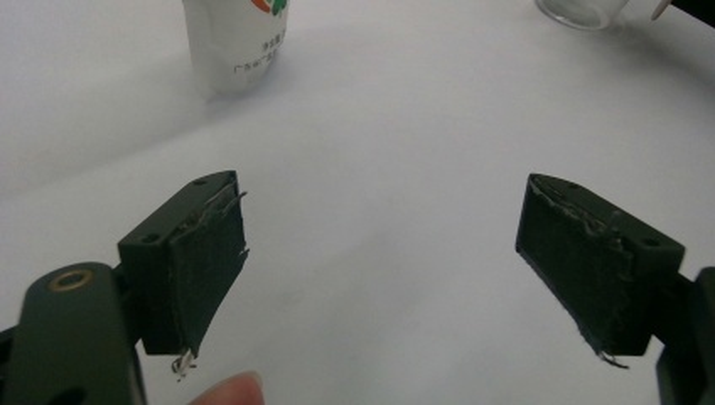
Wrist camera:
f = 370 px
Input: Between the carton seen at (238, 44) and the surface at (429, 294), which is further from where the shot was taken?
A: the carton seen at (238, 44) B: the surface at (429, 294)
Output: A
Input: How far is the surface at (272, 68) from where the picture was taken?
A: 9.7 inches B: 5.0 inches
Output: A
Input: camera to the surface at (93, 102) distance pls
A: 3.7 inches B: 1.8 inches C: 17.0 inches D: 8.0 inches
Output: D
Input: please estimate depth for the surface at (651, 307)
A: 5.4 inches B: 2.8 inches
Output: B
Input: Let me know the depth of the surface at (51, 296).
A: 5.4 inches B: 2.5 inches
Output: B
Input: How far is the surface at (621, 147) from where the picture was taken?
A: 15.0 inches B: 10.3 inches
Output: B
